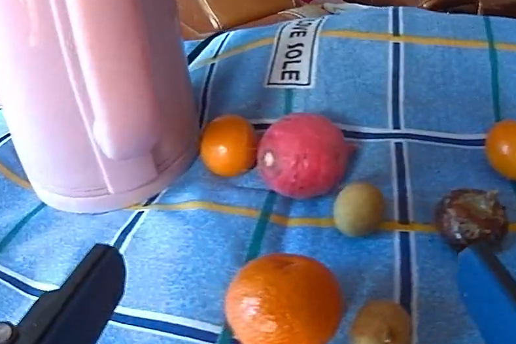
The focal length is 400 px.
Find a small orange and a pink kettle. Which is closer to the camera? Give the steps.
Small orange: pixel (227, 145), depth ≈ 24.1 cm
Pink kettle: pixel (75, 1), depth ≈ 12.0 cm
Depths: 12.0 < 24.1
Closer: pink kettle
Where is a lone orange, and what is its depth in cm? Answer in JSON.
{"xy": [513, 150], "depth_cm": 22.0}
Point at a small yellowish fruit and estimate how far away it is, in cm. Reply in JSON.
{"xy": [380, 333], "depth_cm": 13.6}
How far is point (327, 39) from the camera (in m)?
0.299
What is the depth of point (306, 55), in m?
0.294
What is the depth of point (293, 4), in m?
1.102
